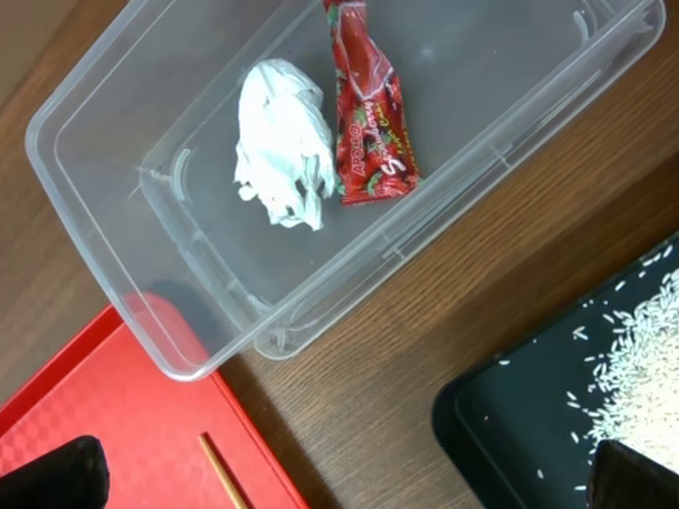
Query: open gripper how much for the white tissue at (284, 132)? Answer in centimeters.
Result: 6.1 centimeters
